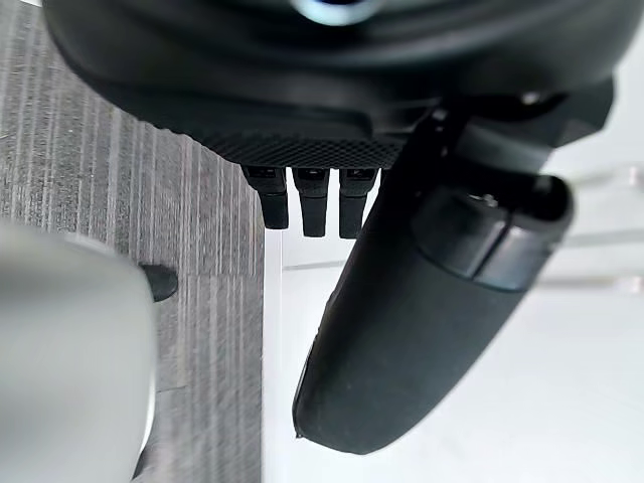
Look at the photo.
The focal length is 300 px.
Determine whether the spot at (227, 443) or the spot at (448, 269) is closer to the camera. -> spot at (448, 269)
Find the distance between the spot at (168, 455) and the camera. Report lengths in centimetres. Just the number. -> 54.7
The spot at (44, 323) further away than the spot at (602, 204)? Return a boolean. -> false
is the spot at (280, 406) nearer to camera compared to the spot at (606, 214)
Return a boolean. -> false
